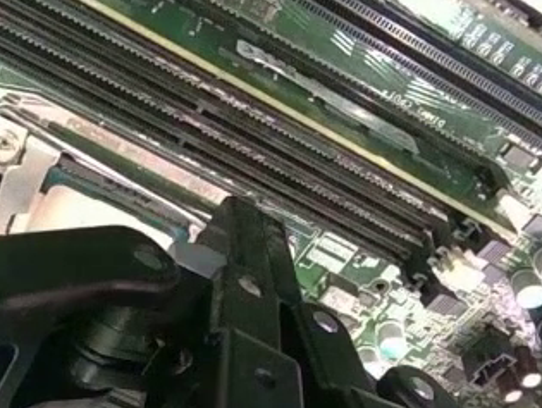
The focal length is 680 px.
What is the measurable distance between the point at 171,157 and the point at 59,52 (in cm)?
4.0

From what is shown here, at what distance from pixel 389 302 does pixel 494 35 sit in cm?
8.2

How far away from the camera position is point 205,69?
168 millimetres

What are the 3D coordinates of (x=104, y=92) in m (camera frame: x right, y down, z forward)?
(-0.043, -0.029, 0.174)

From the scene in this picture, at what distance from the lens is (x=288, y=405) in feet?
0.285

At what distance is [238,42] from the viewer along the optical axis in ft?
0.518

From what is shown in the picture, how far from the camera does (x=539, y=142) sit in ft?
0.569

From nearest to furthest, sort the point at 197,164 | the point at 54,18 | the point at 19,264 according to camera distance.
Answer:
the point at 19,264 < the point at 54,18 < the point at 197,164

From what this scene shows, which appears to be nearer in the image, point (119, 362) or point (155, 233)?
point (119, 362)

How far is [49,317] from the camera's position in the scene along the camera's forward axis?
0.091 m

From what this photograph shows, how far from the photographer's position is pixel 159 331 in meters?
0.109

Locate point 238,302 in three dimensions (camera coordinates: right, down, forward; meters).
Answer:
(-0.006, 0.016, 0.113)

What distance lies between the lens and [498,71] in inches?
6.80

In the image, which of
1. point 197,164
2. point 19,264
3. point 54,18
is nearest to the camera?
point 19,264

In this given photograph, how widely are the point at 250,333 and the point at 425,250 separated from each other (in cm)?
9.8

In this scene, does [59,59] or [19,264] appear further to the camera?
[59,59]

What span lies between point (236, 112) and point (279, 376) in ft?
0.325

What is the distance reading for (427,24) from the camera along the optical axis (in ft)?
0.556

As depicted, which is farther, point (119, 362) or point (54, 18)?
point (54, 18)

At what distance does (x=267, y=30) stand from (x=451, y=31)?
43 mm

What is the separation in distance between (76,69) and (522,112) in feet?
0.358

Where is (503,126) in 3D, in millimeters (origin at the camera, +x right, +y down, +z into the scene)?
(55, -18, 171)

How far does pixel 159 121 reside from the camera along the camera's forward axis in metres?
0.178
